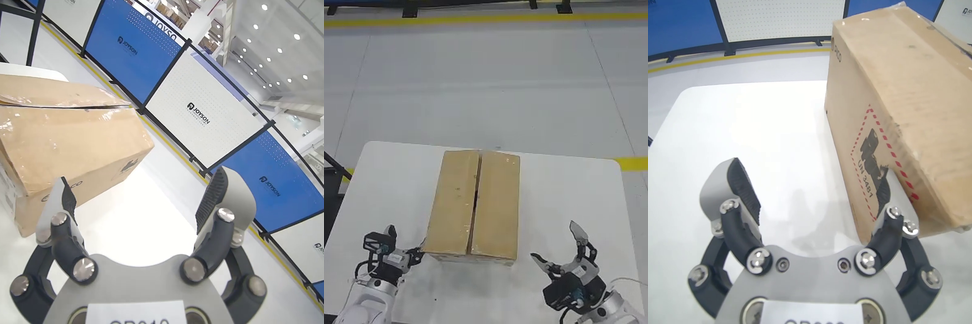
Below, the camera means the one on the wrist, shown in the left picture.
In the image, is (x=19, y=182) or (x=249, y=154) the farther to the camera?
(x=249, y=154)

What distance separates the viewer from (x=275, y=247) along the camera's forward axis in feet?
8.071

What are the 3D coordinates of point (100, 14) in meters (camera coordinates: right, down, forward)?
(-0.892, -2.174, 1.963)

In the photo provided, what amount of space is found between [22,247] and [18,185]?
160 mm

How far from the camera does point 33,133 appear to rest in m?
0.190

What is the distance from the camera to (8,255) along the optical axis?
0.210 metres

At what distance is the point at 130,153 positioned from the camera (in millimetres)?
303

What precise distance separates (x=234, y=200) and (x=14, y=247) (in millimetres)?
344

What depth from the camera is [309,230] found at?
218.9cm

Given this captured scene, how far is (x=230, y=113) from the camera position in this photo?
2.087m

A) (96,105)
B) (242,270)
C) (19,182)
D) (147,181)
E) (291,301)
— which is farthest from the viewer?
(291,301)

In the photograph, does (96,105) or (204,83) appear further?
(204,83)

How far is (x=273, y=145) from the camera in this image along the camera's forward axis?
6.668 ft

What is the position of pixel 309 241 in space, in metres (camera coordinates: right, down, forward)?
(2.195, 1.177, 2.228)

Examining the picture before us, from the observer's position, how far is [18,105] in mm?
198

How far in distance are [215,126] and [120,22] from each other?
202.2 centimetres

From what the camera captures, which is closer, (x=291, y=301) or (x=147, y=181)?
(x=147, y=181)

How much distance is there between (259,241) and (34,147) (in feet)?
9.297

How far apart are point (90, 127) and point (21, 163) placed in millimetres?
129

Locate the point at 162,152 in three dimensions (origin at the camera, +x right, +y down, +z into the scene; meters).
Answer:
(-0.004, -0.110, 2.032)

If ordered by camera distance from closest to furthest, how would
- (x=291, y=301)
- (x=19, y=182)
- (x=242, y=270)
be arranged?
1. (x=242, y=270)
2. (x=19, y=182)
3. (x=291, y=301)

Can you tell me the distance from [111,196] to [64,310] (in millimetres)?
378

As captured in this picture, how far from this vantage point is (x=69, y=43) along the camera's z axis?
2168mm
